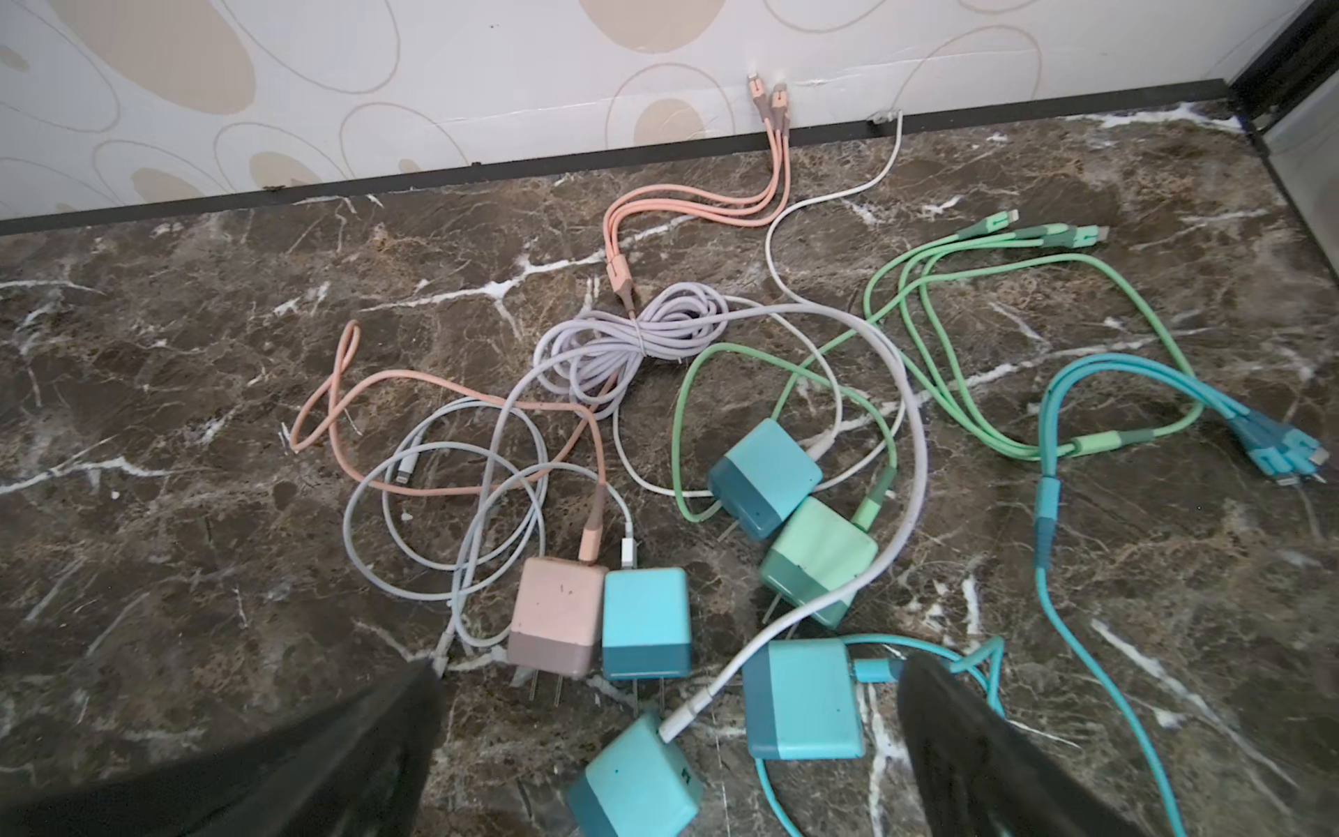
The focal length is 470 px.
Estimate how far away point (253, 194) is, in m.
0.409
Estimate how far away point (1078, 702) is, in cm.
21.2
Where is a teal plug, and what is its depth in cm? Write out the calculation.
Location: (648, 635)
Edge pixels: (602, 625), (689, 622)
Size in the image = √((689 − 602)² + (625 − 622)²) = 87 px
True size ≈ 4.1 cm
Depth = focal length × true size ÷ size in the image = 470 × 4.1 ÷ 87 = 22.1 cm
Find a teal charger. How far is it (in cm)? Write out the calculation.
Location: (764, 475)
Edge pixels: (729, 512), (798, 445)
Size in the image = √((798 − 729)² + (512 − 445)²) = 96 px
True size ≈ 4.8 cm
Depth = focal length × true size ÷ size in the image = 470 × 4.8 ÷ 96 = 23.5 cm
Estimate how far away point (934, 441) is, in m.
0.259
